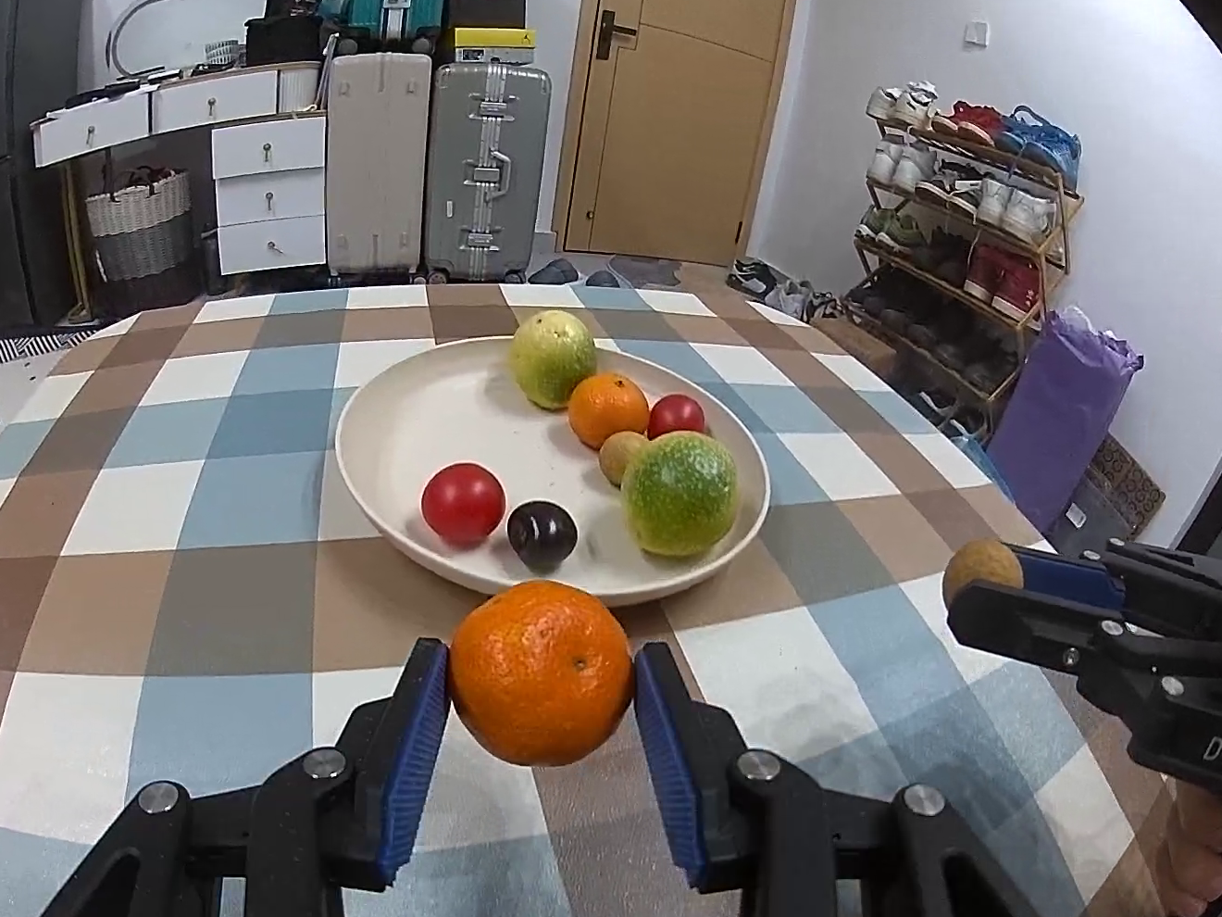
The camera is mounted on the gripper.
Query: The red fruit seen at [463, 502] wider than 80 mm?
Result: No
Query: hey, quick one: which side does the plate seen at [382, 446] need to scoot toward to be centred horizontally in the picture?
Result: Right
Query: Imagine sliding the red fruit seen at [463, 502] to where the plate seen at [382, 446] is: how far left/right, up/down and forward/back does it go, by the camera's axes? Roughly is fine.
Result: Left 46 mm, up 27 mm, forward 51 mm
